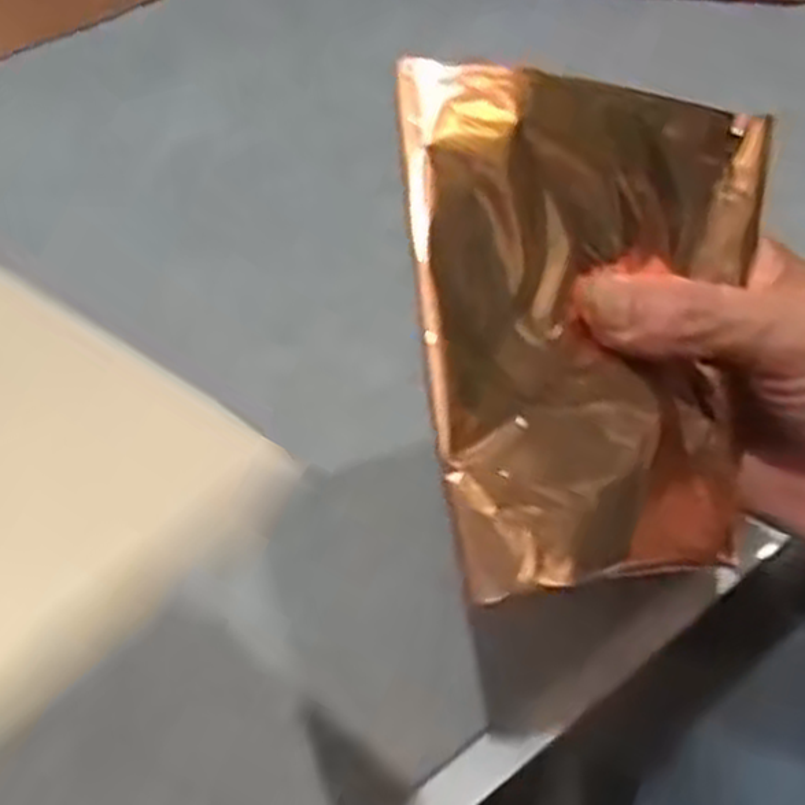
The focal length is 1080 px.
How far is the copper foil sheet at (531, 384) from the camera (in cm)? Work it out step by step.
Opposite edges: (499, 64), (499, 602)
True span ≈ 14.2 cm
Span in pixels = 602 - 64 = 538 px
Distance = focal length × true span / span in pixels = 1080 × 14.2 / 538 = 28.5 cm
